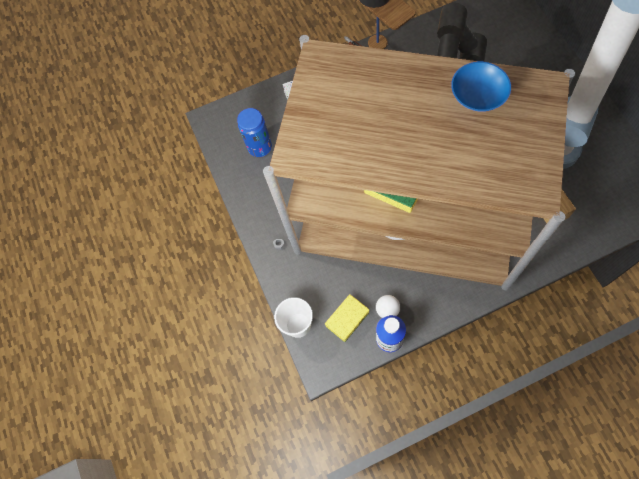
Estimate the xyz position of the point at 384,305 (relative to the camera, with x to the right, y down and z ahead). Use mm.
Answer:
(151, 154, 1328)

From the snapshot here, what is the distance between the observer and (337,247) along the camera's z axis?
1.43 m

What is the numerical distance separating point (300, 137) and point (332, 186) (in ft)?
0.70

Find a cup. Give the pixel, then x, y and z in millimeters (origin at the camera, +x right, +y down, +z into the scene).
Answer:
(294, 317), at (-61, 189, 1389)

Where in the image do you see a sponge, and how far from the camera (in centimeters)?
[347,318], 134.6 centimeters

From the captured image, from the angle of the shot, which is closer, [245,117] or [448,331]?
[448,331]

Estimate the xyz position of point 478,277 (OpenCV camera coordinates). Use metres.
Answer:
(0.383, 0.093, 1.371)

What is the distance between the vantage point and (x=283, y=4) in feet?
8.50

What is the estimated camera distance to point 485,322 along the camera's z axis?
2.00 metres

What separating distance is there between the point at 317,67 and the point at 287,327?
609 mm

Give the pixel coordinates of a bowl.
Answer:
(481, 86)

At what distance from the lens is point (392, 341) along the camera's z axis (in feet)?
4.08

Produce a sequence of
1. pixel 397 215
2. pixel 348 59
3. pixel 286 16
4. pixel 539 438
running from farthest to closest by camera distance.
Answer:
pixel 286 16, pixel 539 438, pixel 397 215, pixel 348 59

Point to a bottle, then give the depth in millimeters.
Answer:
(390, 333), 1230 millimeters

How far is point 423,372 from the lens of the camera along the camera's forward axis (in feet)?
6.43

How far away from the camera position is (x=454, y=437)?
187.5 cm

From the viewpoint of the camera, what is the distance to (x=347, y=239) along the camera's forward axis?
143.6 centimetres

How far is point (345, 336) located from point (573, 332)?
103.8 centimetres

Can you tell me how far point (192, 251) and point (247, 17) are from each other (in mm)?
1117

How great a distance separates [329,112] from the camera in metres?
1.08

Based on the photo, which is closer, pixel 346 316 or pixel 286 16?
pixel 346 316
